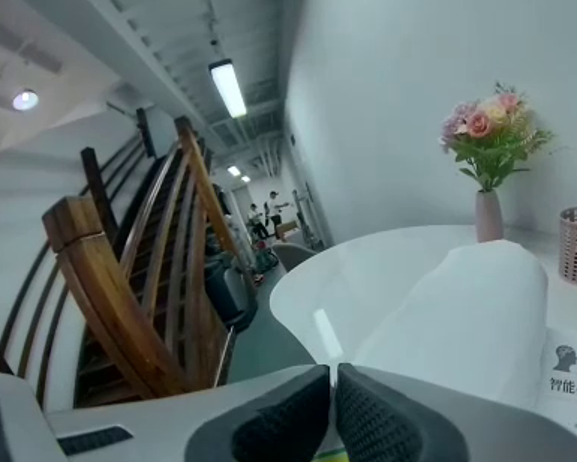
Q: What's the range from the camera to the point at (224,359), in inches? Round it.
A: 67 inches.
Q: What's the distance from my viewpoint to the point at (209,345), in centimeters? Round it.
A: 160 centimeters.
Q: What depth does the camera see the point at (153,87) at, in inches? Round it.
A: 77 inches.
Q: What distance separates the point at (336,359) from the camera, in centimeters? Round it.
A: 29 centimeters.
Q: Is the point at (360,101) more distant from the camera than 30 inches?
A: Yes.
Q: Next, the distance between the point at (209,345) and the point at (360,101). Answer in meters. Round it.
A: 1.86 meters.
